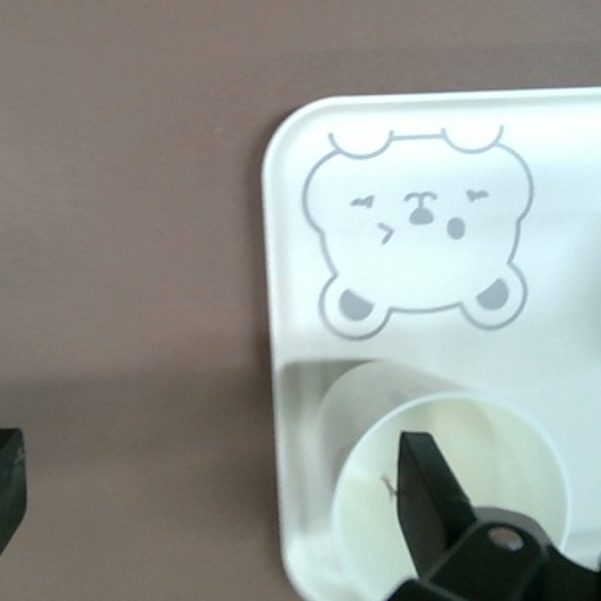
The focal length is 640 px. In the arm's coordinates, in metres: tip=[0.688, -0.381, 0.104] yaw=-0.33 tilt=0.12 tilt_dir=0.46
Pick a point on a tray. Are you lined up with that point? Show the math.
Tray: at (564, 300)
Where the gripper would land: (205, 371)
Gap right in the picture ≈ 0.160 m
Gap up in the picture ≈ 0.025 m
Picture right, in the arm's axes = (cos(yaw), sin(yaw)) = (cos(-0.33), sin(-0.33)) = (0.946, -0.324)
Picture up, in the arm's axes = (-sin(yaw), cos(yaw)) = (0.324, 0.946)
Move = gap right * picture right + gap up * picture up = 0.160 * (0.946, -0.324) + 0.025 * (0.324, 0.946) = (0.159, -0.028) m
New position = tip + move = (0.688, -0.381) + (0.159, -0.028) = (0.847, -0.409) m
Distance to move = sqrt(0.159^2 + (-0.028)^2) = 0.161 m
Lined up (within 0.02 m)? 0.161 >= 0.02, so no
